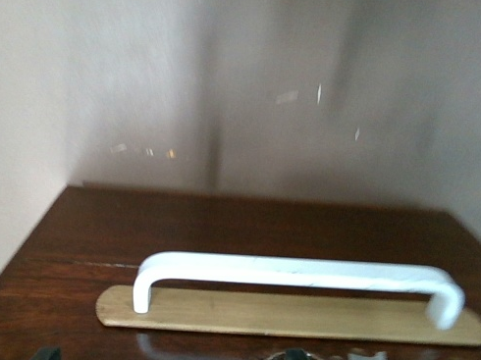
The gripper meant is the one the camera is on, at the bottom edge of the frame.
the white handle at (167, 265) gripper-relative location (inches; count left and up and forward as positive): [0.1, 1.5, 0.7]
